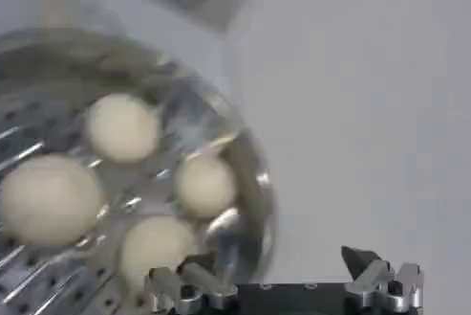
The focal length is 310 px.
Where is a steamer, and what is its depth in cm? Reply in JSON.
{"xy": [245, 172], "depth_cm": 37.4}
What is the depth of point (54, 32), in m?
0.27
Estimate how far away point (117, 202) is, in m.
0.32
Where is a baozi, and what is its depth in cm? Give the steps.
Pixel: (49, 199)
Edges: (38, 157), (62, 244)
Size in the image = √((62 − 38)² + (244 − 157)²) = 90 px
Real size ≈ 7.4 cm
Depth = focal length × real size ÷ size in the image = 310 × 7.4 ÷ 90 = 25.5 cm
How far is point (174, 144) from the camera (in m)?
0.39
